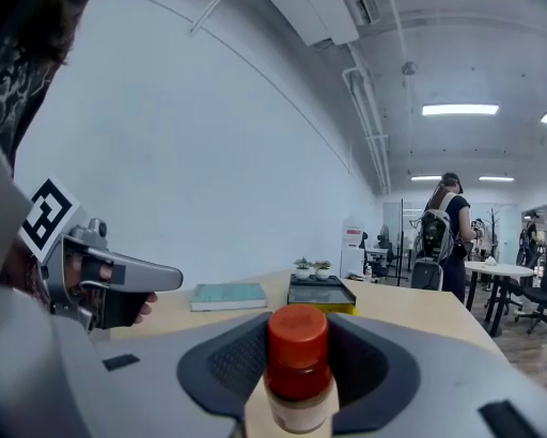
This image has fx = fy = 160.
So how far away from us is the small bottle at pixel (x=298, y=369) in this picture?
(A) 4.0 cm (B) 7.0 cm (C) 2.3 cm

(B)

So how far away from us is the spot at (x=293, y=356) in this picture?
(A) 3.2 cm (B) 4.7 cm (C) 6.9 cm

(C)

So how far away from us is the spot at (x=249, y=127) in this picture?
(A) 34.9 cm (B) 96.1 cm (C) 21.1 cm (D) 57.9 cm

(B)

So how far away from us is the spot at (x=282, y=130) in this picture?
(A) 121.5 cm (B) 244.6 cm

(A)

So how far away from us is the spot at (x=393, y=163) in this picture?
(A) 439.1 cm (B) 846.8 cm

(A)

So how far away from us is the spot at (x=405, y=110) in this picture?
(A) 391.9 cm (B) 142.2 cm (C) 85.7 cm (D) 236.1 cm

(D)

